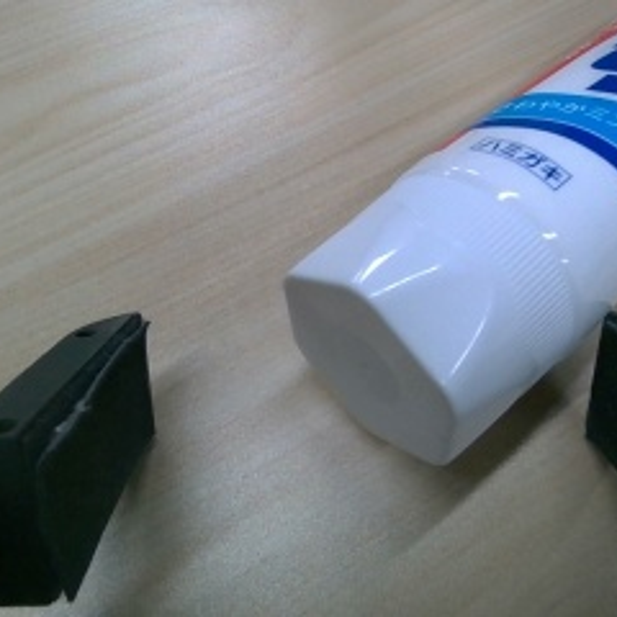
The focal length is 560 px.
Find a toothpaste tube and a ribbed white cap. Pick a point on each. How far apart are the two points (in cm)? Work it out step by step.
Toothpaste tube: at (466, 281), depth ≈ 7.7 cm
Ribbed white cap: at (428, 296), depth ≈ 7.6 cm
Offset in the image plane ≈ 0.6 cm
Depth offset = 7.7 - 7.6 = 0.1 cm
Total distance = √(offset in the image plane² + depth offset²) = √(0.6² + 0.1²) = 0.6 cm
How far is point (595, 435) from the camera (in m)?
0.105
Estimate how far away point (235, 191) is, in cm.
13.3
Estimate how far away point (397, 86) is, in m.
0.150
